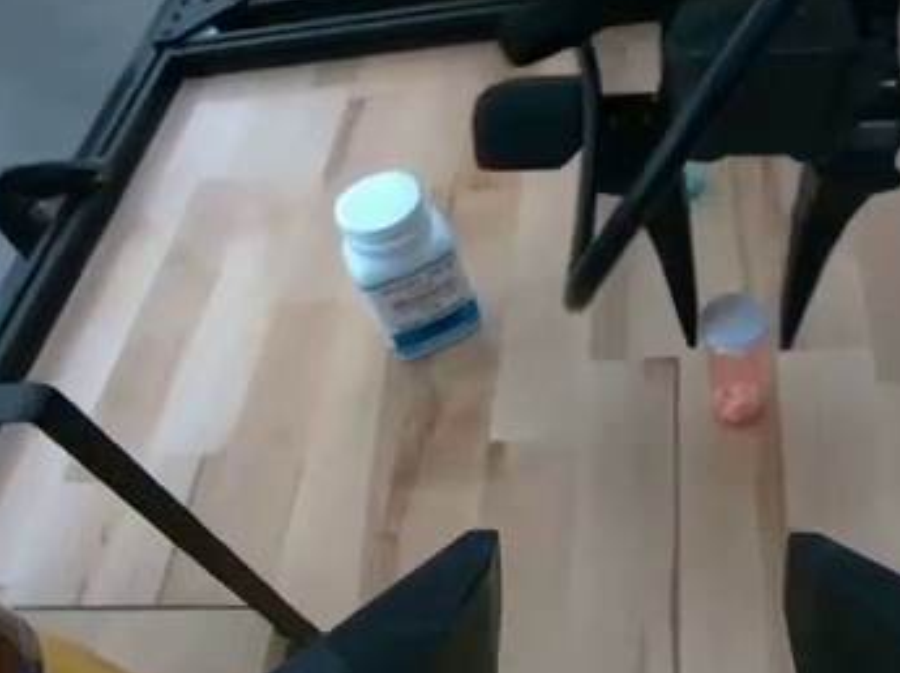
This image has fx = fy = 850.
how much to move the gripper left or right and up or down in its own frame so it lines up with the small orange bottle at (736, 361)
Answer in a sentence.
You'd move 5.5 cm to the right and 3.7 cm down.
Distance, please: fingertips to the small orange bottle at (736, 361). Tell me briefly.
23.2 cm away.
